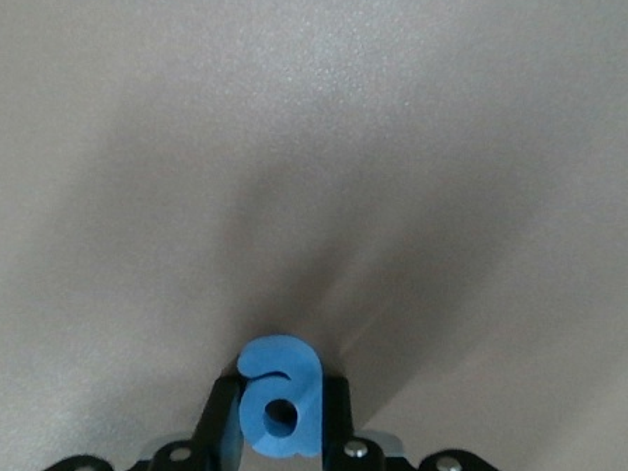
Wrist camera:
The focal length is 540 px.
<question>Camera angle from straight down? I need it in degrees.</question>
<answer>around 10°</answer>
